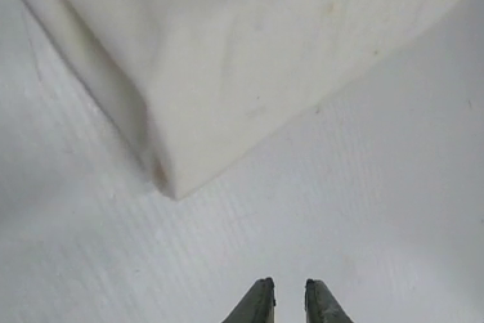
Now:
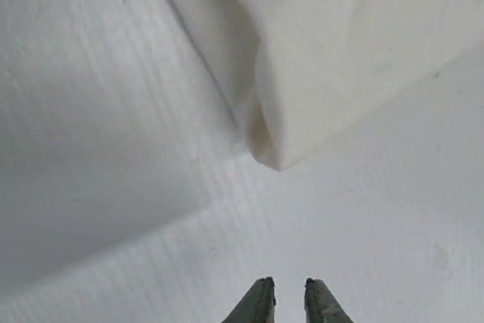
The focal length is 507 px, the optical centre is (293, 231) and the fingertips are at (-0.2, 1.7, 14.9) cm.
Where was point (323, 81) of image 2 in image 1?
[203, 128]
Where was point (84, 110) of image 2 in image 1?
[13, 165]
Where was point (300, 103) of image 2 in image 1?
[185, 146]
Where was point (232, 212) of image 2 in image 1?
[150, 239]
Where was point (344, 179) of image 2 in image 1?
[246, 204]
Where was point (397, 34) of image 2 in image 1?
[262, 85]
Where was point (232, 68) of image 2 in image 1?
[133, 124]
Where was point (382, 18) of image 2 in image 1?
[247, 75]
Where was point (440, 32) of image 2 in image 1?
[302, 80]
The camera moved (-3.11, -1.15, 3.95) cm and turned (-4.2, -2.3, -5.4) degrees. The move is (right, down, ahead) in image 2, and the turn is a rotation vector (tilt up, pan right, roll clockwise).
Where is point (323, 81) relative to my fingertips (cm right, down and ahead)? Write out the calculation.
Match in image 1: (203, 128)
Lens distortion: small
Without the rotation = (203, 128) rotated by (4.2, 2.3, 5.4) degrees = (234, 82)
Parallax in x = 234 − 323 = -89 px
Pixels from centre = 234 − 293 = -59 px
Depth = (focal length × move right − pixels from centre × move ahead) / parallax = (507 × (-3.11) − (-59) × 3.95) / (-89) = (-1576.77 − (-233.05)) / (-89) = -1343.72 / (-89) = 15.1 cm
Right of the camera = (x − centre x) × depth / focal length = (323 − 293) × 15.1 / 507 = 0.9 cm
Down from the camera = (y − centre y) × depth / focal length = (81 − 231) × 15.1 / 507 = -4.5 cm
Offset = (right, down, depth) − fingertips = (0.9, -4.5, 15.1) − (-0.2, 1.7, 14.9) = (1.1, -6.2, 0.2) cm
Between the fingers? no
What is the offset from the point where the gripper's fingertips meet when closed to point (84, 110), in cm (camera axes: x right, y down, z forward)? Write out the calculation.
Match in image 1: (13, 165)
Lens distortion: small
Without the rotation = (13, 165) rotated by (4.2, 2.3, 5.4) degrees = (44, 104)
Parallax in x = 44 − 84 = -40 px
Pixels from centre = 44 − 293 = -249 px
Depth = (focal length × move right − pixels from centre × move ahead) / parallax = (507 × (-3.11) − (-249) × 3.95) / (-40) = (-1576.77 − (-983.55)) / (-40) = -593.22 / (-40) = 14.8 cm
Right of the camera = (x − centre x) × depth / focal length = (84 − 293) × 14.8 / 507 = -6.1 cm
Down from the camera = (y − centre y) × depth / focal length = (110 − 231) × 14.8 / 507 = -3.5 cm
Offset = (right, down, depth) − fingertips = (-6.1, -3.5, 14.8) − (-0.2, 1.7, 14.9) = (-5.9, -5.2, -0.1) cm
Between the fingers? no
